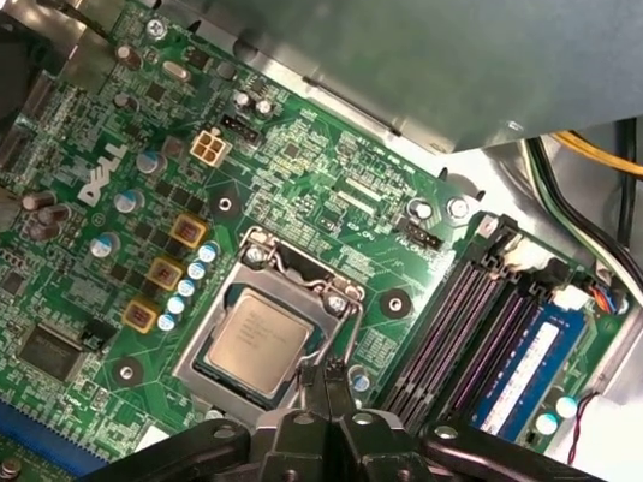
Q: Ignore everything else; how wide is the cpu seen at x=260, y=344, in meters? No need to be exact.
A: I'd put it at 0.03 meters.
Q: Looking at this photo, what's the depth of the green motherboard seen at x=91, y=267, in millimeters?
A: The camera is 181 millimeters from the green motherboard seen at x=91, y=267.
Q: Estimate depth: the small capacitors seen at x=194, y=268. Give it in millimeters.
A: I'd say 174 millimeters.
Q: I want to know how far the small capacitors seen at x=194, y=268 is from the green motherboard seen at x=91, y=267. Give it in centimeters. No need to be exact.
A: Looks like 4 centimeters.
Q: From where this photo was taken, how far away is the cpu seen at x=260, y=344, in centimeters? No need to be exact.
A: It's roughly 18 centimeters from the lens.
